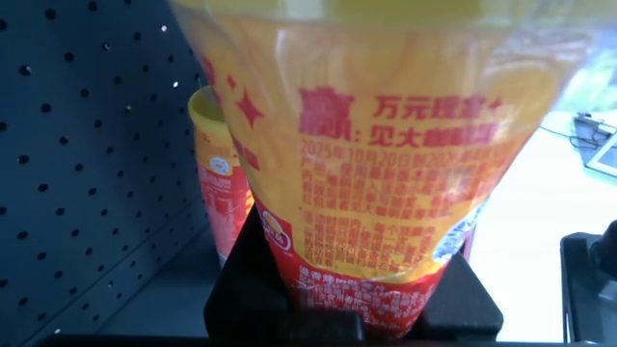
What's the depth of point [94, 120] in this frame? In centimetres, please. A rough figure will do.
22 centimetres, roughly.
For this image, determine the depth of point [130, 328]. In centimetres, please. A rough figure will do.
Approximately 30 centimetres.
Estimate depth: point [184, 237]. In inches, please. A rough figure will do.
The depth is 14 inches.
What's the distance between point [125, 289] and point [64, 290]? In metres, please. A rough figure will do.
Around 0.06 metres.
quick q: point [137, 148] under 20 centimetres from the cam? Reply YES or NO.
NO
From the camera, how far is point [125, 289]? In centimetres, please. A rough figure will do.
Roughly 30 centimetres.
